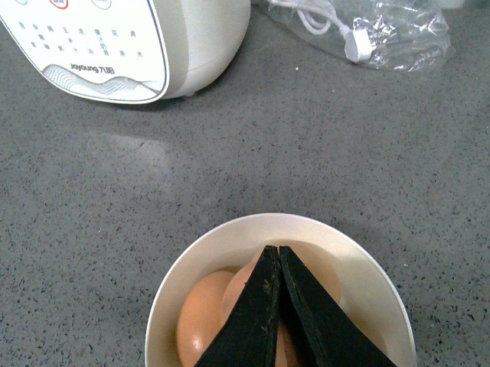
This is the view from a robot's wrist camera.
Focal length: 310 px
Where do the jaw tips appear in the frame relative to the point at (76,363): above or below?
Above.
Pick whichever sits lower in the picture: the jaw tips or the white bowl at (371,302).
The white bowl at (371,302).
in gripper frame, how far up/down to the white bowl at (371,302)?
Down 5.7cm.
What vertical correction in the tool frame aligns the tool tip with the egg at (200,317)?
Down 5.9cm.
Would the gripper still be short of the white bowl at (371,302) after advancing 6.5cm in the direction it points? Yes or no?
No.
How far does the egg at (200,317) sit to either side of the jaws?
Left 3.0cm.
